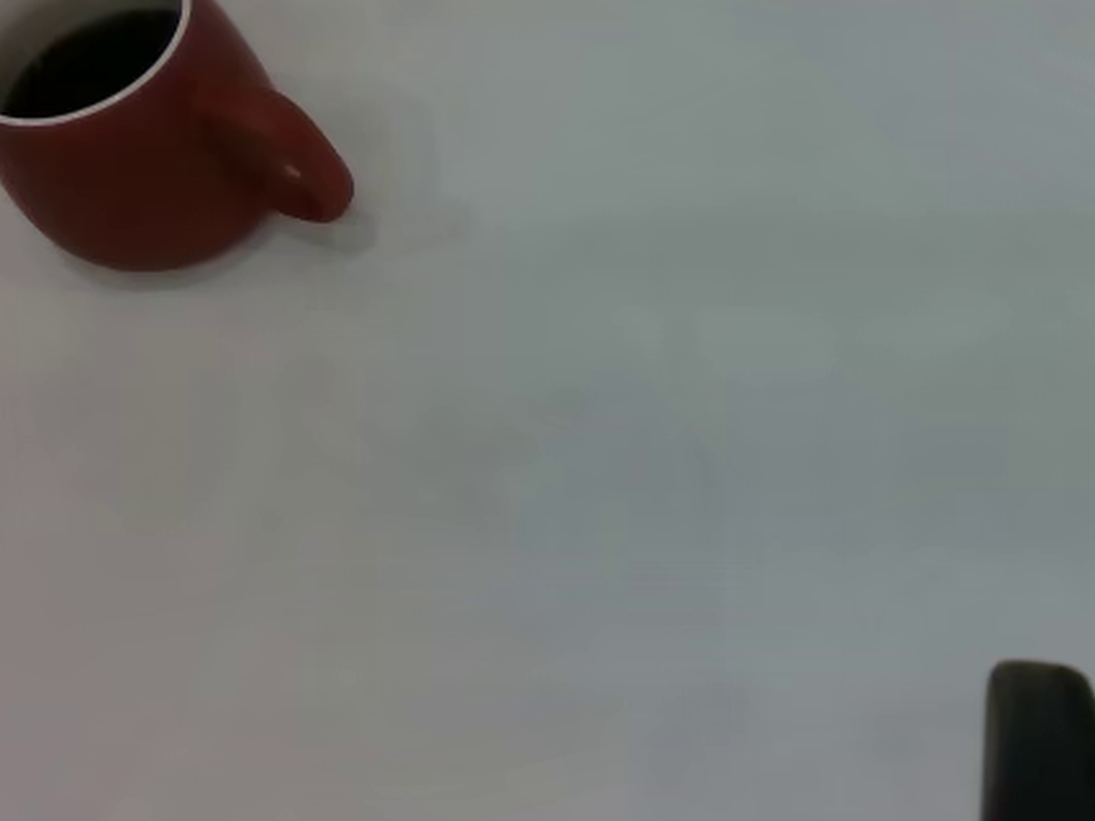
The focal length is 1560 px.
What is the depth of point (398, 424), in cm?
53.5
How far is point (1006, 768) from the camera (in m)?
0.11
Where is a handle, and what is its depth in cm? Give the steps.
Location: (265, 134)
Edges: (226, 89), (340, 217)
Apparent span = √((340 - 226)² + (217 - 89)²) = 171 px
Real span ≈ 6.1 cm
Distance = focal length · real span / apparent span = 1560 · 6.1 / 171 = 55.6 cm
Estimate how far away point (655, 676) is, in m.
0.49
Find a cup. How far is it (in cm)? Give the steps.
Location: (162, 173)
Edges: (23, 209), (238, 34)
Apparent span = √((238 - 23)² + (209 - 34)²) = 277 px
Real span ≈ 9.6 cm
Distance = focal length · real span / apparent span = 1560 · 9.6 / 277 = 54.1 cm
